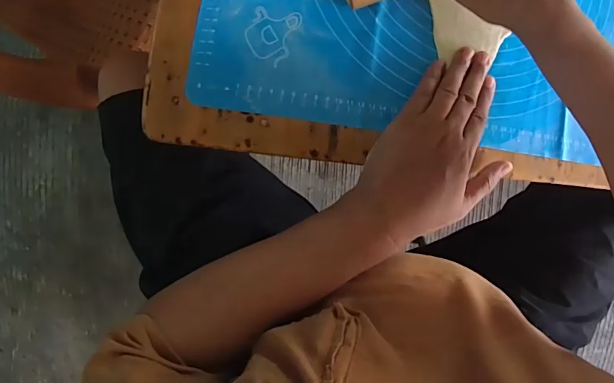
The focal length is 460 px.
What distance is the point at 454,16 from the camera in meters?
0.377

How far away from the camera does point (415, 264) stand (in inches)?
15.92

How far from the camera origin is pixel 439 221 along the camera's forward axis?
14.38 inches

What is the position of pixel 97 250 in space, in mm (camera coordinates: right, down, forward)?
(-513, 144, 1031)

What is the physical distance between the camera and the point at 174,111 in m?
0.391

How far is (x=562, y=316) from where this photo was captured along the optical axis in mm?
463

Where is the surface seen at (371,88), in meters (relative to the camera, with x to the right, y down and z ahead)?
(0.055, -0.089, 0.394)

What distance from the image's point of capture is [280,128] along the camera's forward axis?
397mm

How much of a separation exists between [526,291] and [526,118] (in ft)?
0.701

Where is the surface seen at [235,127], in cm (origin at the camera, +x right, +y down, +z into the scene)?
(-6.3, -5.4, 39.7)

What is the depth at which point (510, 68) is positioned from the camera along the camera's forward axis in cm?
39.0

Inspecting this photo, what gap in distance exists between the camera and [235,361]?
337 mm

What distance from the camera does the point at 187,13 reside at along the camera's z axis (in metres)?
0.376

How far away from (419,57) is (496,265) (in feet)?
0.955
